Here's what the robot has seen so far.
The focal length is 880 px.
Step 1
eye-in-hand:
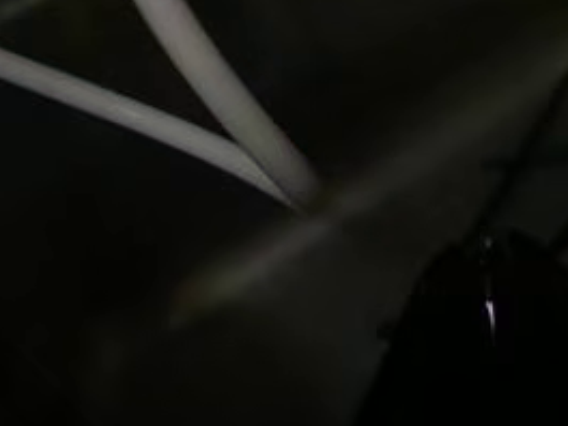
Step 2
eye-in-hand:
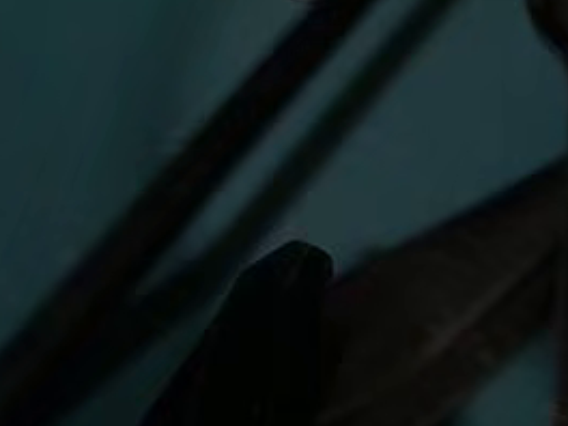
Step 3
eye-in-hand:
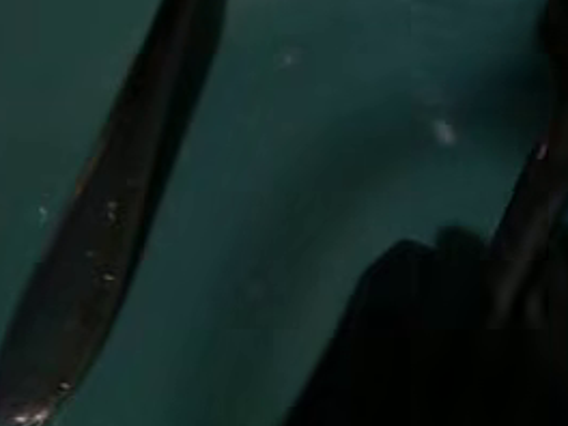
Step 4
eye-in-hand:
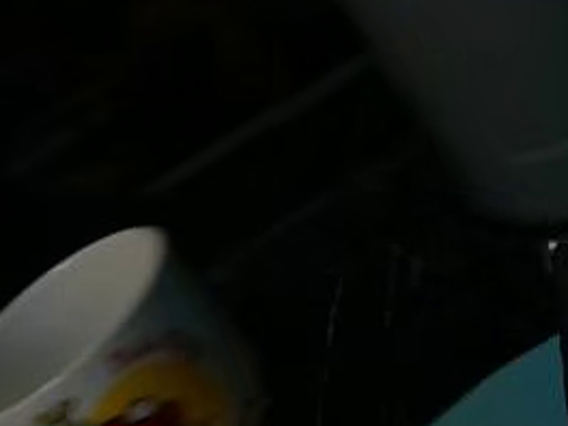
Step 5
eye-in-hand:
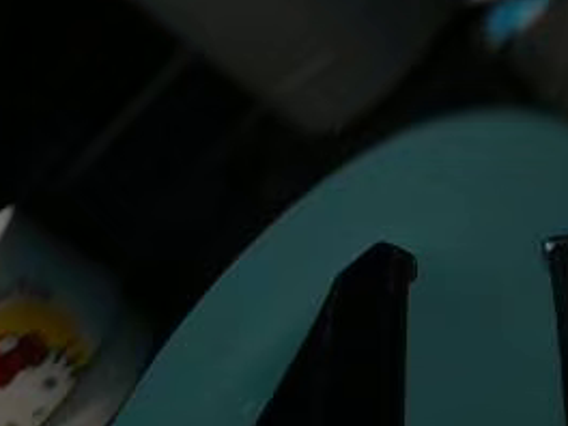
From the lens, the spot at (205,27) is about 35.1 cm away.
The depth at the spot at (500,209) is 21.0 cm.
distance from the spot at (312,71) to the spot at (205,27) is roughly 4.6 cm
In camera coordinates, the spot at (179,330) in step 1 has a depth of 45.5 cm.
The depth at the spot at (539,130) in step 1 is 50.4 cm.
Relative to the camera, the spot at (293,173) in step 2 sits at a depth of 13.9 cm.
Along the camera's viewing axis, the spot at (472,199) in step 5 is 22.2 cm out.
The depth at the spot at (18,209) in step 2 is 12.9 cm.
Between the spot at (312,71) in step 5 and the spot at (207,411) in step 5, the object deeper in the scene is the spot at (312,71) in step 5.
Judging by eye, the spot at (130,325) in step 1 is 44.1 cm from the camera.
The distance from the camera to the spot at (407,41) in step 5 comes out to 34.6 cm.
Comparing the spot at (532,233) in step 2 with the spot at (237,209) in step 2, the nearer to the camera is the spot at (532,233) in step 2.
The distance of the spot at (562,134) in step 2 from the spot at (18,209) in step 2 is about 8.2 cm.
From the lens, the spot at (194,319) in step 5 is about 31.4 cm away.
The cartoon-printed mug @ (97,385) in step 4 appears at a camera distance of 27.4 cm.
